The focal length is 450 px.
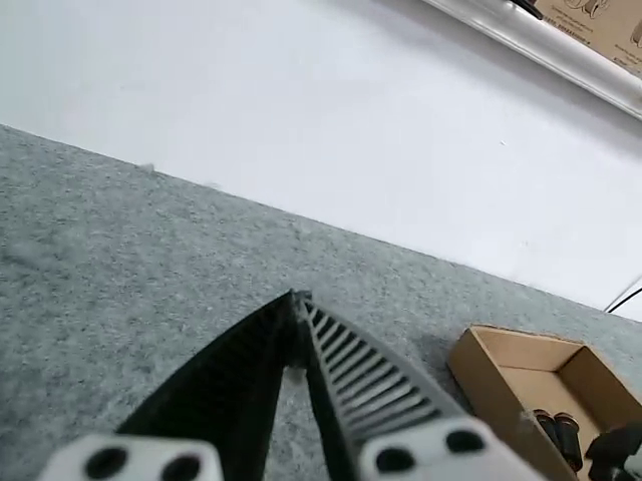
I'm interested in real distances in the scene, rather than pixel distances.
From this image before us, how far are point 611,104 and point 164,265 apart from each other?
0.489 meters

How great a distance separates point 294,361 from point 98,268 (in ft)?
0.762

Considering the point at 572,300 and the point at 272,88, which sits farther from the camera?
the point at 572,300

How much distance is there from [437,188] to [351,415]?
18.00 inches

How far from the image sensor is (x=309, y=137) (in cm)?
45.8

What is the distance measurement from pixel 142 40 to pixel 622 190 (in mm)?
557

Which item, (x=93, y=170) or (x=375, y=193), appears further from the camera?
(x=375, y=193)

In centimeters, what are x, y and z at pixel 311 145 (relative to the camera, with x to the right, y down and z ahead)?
(-1.0, -9.9, 46.3)

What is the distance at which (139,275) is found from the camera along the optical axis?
12.33 inches

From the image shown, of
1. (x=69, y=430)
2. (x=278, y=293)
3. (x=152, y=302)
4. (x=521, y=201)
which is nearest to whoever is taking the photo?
(x=69, y=430)

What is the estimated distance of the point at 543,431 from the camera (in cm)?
28.9

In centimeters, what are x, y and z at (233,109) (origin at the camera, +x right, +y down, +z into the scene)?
(-8.4, -12.7, 43.2)

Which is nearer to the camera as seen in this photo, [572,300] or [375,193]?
[375,193]

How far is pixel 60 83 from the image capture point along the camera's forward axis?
0.401 metres

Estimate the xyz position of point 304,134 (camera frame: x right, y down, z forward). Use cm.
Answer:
(-1.7, -10.8, 45.5)

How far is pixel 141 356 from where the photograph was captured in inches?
10.23

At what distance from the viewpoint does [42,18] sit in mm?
373

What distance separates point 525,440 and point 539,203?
0.332 meters

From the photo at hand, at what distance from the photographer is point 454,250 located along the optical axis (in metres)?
0.563

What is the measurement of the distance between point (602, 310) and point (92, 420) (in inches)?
26.83

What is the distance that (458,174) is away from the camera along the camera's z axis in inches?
19.96

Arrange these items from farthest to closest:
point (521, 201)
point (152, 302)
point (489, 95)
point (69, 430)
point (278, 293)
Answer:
point (521, 201) > point (489, 95) > point (278, 293) > point (152, 302) > point (69, 430)

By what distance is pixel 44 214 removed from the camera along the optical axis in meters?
0.323
